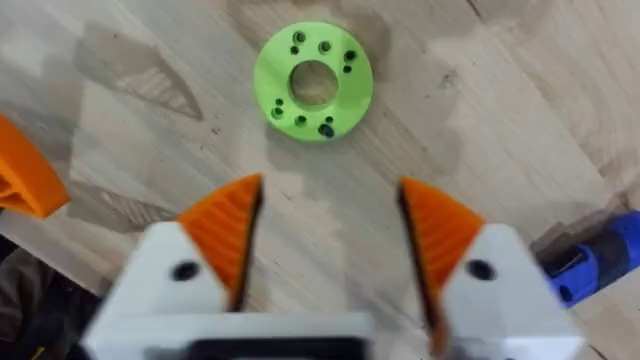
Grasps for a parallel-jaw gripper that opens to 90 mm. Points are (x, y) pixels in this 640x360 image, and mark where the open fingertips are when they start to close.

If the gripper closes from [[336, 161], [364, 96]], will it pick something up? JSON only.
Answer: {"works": false, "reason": "finger_hits_object"}

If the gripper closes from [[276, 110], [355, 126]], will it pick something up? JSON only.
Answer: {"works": false, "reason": "finger_hits_object"}

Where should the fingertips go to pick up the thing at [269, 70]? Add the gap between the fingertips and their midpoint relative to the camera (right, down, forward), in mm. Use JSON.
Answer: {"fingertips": [[244, 59], [310, 81]], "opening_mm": 52, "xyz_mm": [-36, -80, 280]}

